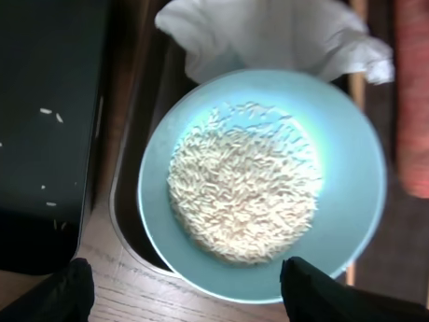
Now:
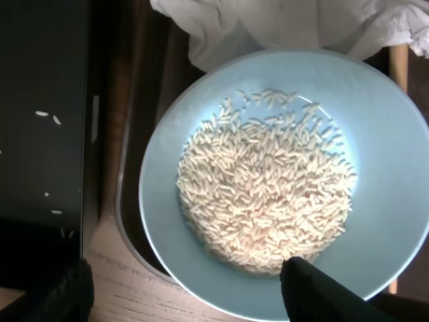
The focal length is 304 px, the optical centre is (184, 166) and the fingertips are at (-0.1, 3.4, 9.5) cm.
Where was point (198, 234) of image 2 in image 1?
[184, 226]
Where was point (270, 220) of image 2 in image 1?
[249, 215]
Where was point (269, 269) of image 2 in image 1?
[247, 258]
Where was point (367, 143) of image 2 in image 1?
[331, 152]
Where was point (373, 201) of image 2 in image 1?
[336, 201]
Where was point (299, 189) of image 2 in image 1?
[274, 189]
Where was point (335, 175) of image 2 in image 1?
[303, 178]
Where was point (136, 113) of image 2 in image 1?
[134, 116]
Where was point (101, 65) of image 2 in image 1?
[106, 72]
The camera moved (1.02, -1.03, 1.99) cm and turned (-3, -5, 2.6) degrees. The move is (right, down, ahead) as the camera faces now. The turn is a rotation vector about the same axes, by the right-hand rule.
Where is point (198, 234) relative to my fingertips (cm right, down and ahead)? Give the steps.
Same point in image 1: (184, 226)
Lens distortion: small
Without the rotation = (184, 226) rotated by (3, 5, -2.6) degrees = (213, 209)
Parallax in y = 209 - 234 = -25 px
Pixels from centre = 209 - 166 = 43 px
Depth = (focal length * move down - pixels from centre * move ahead) / parallax = (304 * (-1.03) - 43 * 1.99) / (-25) = (-313.12 - 85.57) / (-25) = -398.69 / (-25) = 15.9 cm
Right of the camera = (x - centre x) * depth / focal length = (198 - 184) * 15.9 / 304 = 0.7 cm
Down from the camera = (y - centre y) * depth / focal length = (234 - 166) * 15.9 / 304 = 3.6 cm
Offset = (right, down, depth) - fingertips = (0.7, 3.6, 15.9) - (-0.1, 3.4, 9.5) = (0.8, 0.2, 6.4) cm
Is that point where the fingertips would close? no
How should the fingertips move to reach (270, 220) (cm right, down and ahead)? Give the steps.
Same point in image 1: (249, 215)
Lens distortion: small
Without the rotation = (249, 215) rotated by (3, 5, -2.6) degrees = (279, 196)
Parallax in y = 196 - 220 = -24 px
Pixels from centre = 196 - 166 = 30 px
Depth = (focal length * move down - pixels from centre * move ahead) / parallax = (304 * (-1.03) - 30 * 1.99) / (-24) = (-313.12 - 59.7) / (-24) = -372.82 / (-24) = 15.5 cm
Right of the camera = (x - centre x) * depth / focal length = (270 - 184) * 15.5 / 304 = 4.4 cm
Down from the camera = (y - centre y) * depth / focal length = (220 - 166) * 15.5 / 304 = 2.8 cm
Offset = (right, down, depth) - fingertips = (4.4, 2.8, 15.5) - (-0.1, 3.4, 9.5) = (4.5, -0.6, 6.0) cm
Is that point where the fingertips would close? no
